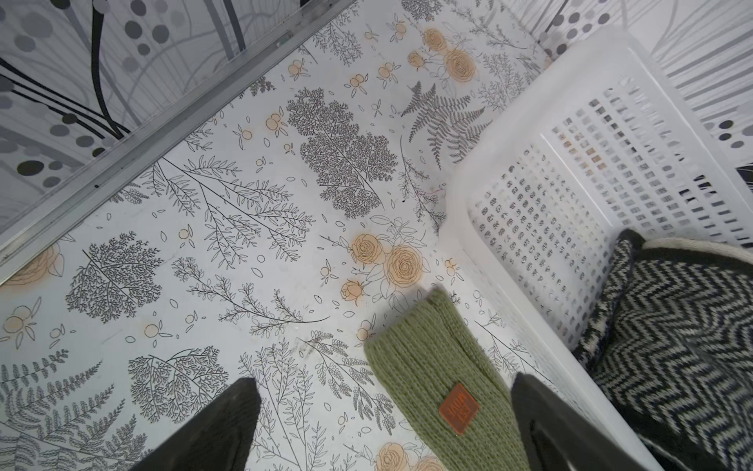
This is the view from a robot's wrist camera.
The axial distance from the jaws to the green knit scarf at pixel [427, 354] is 0.114m.
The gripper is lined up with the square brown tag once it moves 0.073m to the right and 0.159m down.
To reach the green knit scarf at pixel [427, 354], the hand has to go right.
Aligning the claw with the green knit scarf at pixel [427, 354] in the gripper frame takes 0.044m to the right and 0.117m down.
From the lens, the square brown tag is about 0.248m away.
